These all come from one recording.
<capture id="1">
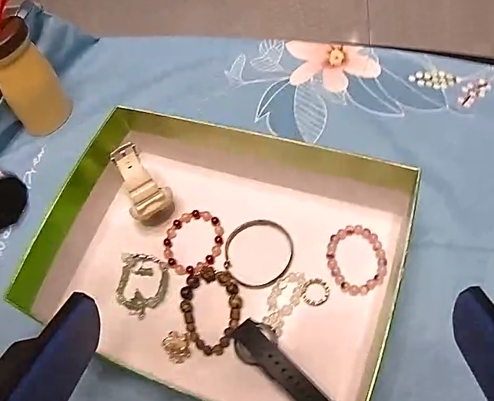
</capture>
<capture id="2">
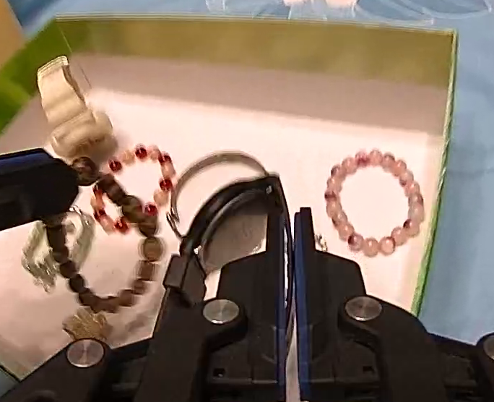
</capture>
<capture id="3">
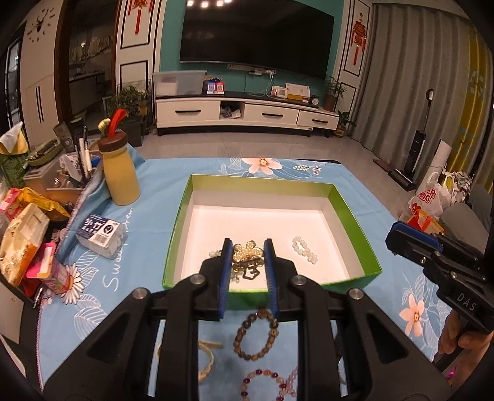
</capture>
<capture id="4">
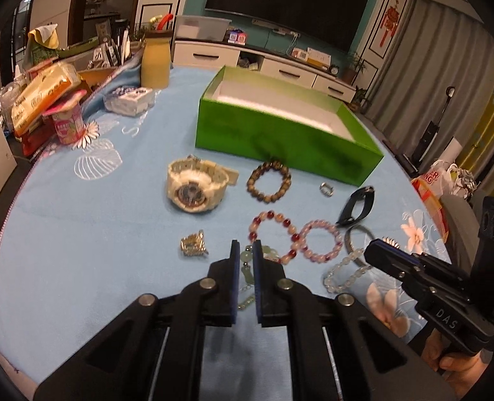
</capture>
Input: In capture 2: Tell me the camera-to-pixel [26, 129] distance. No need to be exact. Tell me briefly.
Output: It's roughly 29 centimetres from the lens.
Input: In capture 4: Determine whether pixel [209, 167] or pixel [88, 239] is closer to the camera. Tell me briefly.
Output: Pixel [88, 239], it seems.
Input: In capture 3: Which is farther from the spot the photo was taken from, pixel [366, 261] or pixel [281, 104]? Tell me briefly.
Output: Pixel [281, 104] sits farther back.
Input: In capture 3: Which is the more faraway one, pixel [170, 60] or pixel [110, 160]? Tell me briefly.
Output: Probably pixel [170, 60].
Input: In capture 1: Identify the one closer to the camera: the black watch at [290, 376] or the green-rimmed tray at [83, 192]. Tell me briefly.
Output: The black watch is closer.
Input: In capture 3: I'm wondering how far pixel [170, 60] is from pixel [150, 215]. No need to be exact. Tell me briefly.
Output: Best guess: 189 centimetres.
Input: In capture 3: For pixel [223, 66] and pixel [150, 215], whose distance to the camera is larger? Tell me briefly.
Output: Pixel [223, 66] is the more distant one.
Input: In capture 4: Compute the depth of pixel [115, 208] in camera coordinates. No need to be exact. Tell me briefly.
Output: Approximately 17 centimetres.
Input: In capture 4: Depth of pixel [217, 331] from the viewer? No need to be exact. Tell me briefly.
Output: That's 13 centimetres.
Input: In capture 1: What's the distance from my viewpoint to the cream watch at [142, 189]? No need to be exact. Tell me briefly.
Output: I'd estimate 35 centimetres.
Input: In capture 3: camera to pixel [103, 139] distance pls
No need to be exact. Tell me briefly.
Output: The depth is 27 centimetres.
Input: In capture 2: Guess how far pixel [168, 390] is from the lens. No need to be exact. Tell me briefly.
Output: Roughly 7 centimetres from the viewpoint.
